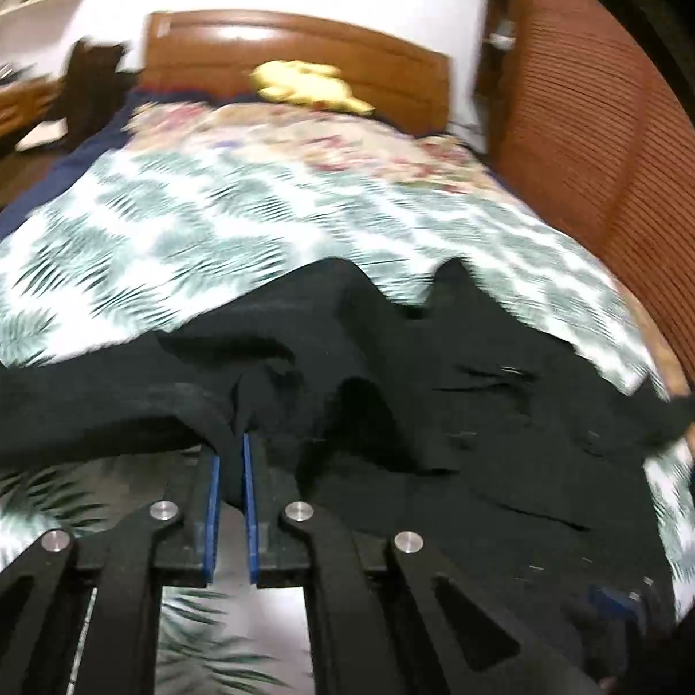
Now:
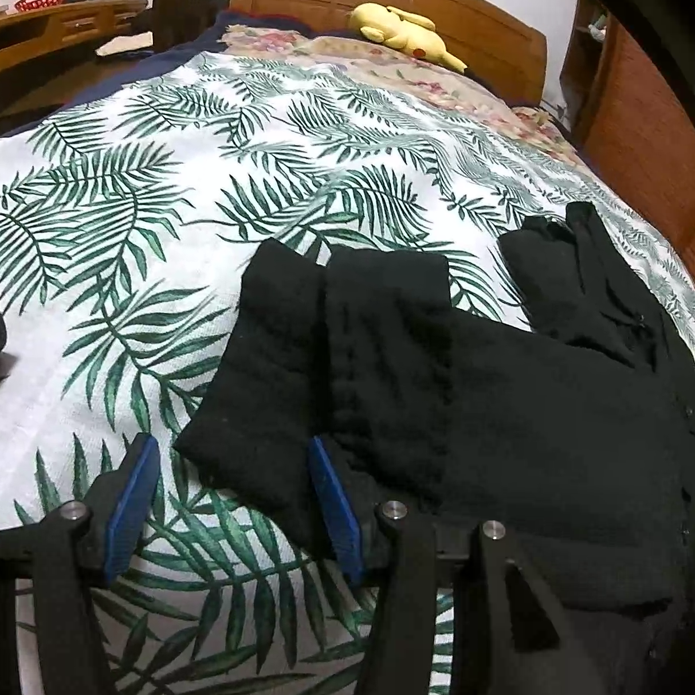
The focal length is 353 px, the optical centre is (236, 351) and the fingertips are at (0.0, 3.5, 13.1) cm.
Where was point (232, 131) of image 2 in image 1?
[107, 275]
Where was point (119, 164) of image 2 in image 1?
[17, 330]
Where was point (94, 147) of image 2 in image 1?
[0, 310]
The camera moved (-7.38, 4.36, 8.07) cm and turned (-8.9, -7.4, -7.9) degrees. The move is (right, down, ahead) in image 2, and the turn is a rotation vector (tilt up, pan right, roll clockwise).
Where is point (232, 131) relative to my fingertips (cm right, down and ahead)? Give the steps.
In image 1: (107, 275)
Lens distortion: too large to triangulate
Depth ≈ 25.2 cm
Right of the camera ≈ -0.3 cm
Down from the camera ≈ -18.3 cm
From the fingertips = (right, down, depth) - fingertips = (-0.3, -18.3, 25.2) - (0.0, 3.5, 13.1) = (-0.3, -21.8, 12.1) cm
Is that point where the fingertips would close? no
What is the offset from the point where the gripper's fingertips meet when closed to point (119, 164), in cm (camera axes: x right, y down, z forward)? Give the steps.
In image 1: (17, 330)
Lens distortion: too large to triangulate
Depth ≈ 21.6 cm
Right of the camera ≈ -8.3 cm
Down from the camera ≈ -13.4 cm
From the fingertips = (right, down, depth) - fingertips = (-8.3, -13.4, 21.6) - (0.0, 3.5, 13.1) = (-8.3, -16.9, 8.5) cm
Is that point where the fingertips would close? no
